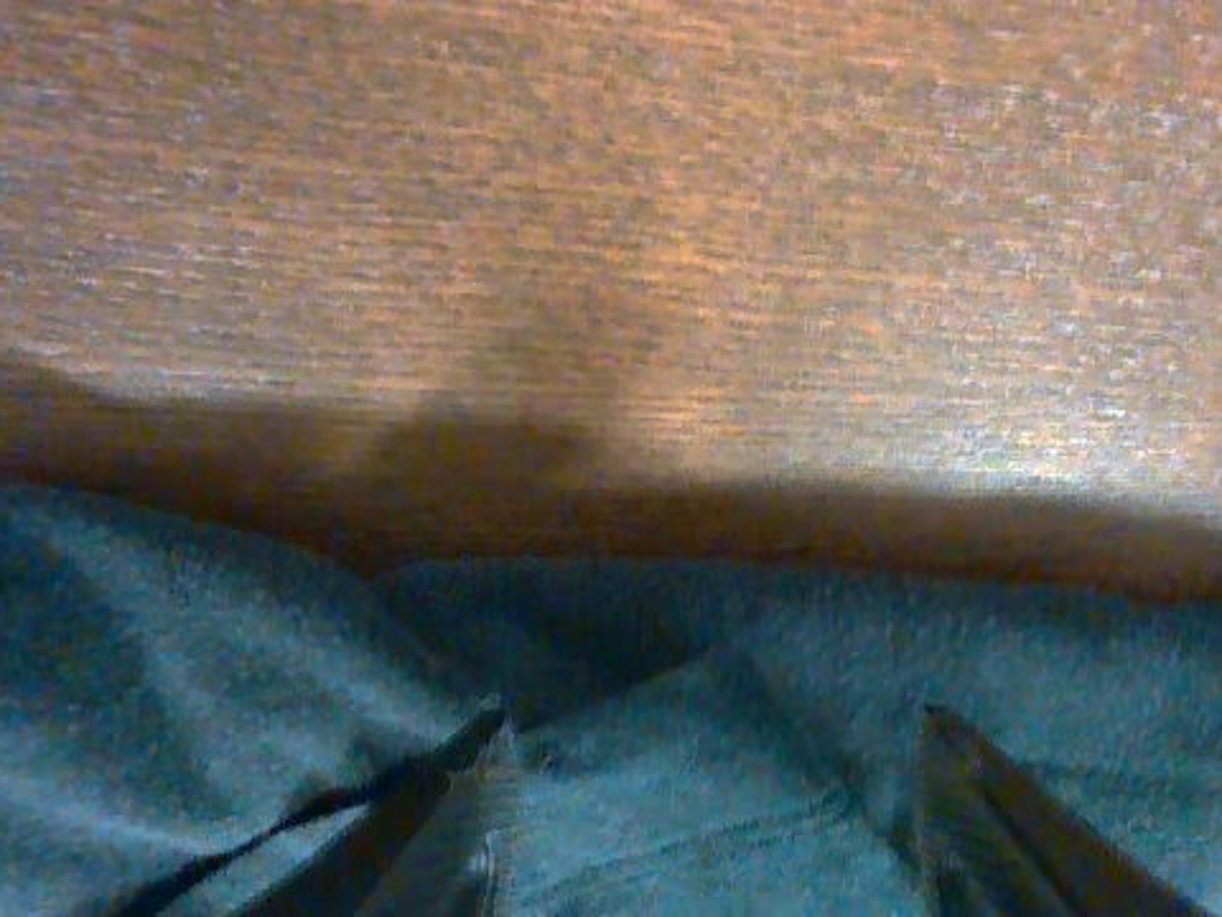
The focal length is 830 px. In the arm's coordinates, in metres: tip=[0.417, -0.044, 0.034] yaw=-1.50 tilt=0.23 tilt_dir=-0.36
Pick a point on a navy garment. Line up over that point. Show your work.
Navy garment: pixel (169, 678)
Where the gripper would land: (700, 657)
Error right in the image ~ -0.070 m
Error up in the image ~ 0.001 m
Image right, in the arm's axes = (cos(yaw), sin(yaw)) = (cos(-1.50), sin(-1.50)) = (0.071, -0.997)
Image up, in the arm's axes = (-sin(yaw), cos(yaw)) = (0.997, 0.071)
Move = error right * image right + error up * image up = -0.070 * (0.071, -0.997) + 0.001 * (0.997, 0.071) = (-0.004, 0.070) m
New position = tip + move = (0.417, -0.044) + (-0.004, 0.070) = (0.413, 0.026) m
Distance to move = sqrt((-0.004)**2 + 0.070**2) = 0.070 m
Lined up before the move (within 0.02 m)? 0.070 >= 0.02, so no
